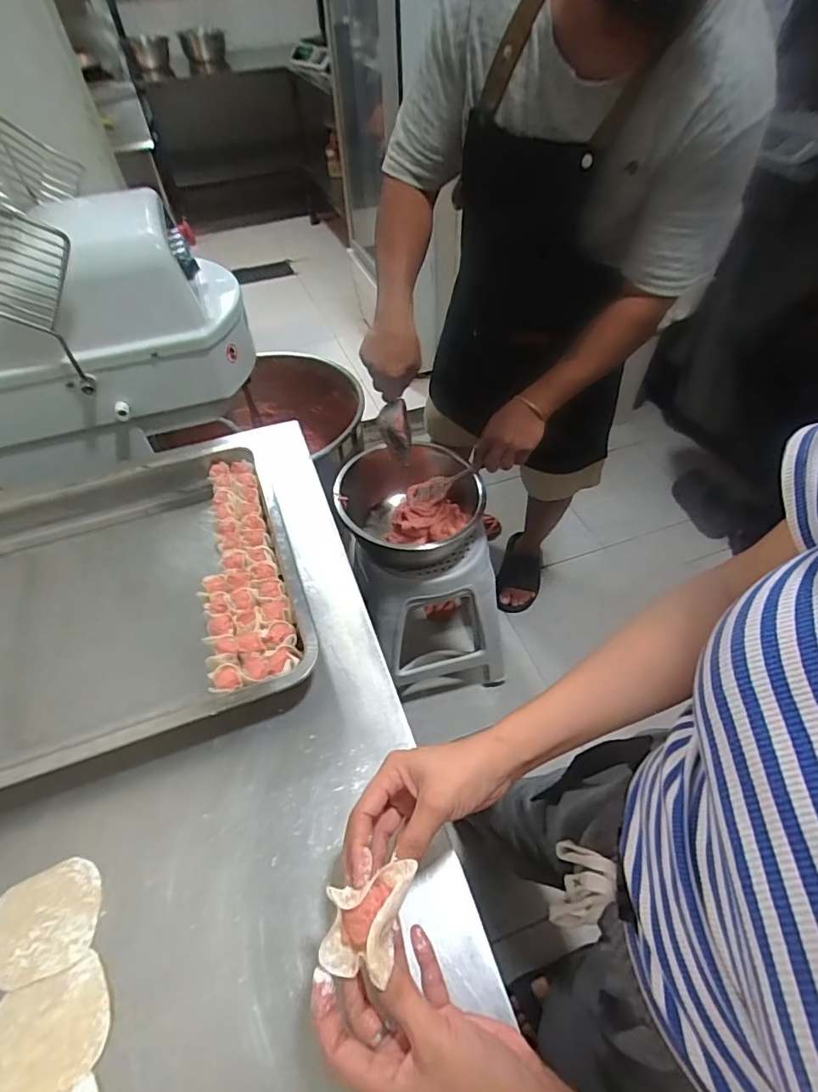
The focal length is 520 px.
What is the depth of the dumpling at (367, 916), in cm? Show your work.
Edge pixels: (411, 858), (379, 991)
True size ≈ 8.7 cm
Apparent size = √((411 − 379)² + (991 − 858)²) = 137 px
Depth = focal length × true size ÷ apparent size = 520 × 8.7 ÷ 137 = 33.0 cm
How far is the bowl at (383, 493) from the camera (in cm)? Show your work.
Edge pixels: (332, 496), (485, 496)
True size ≈ 31.0 cm
Apparent size = 485 − 332 = 153 px
Depth = focal length × true size ÷ apparent size = 520 × 31.0 ÷ 153 = 105.4 cm
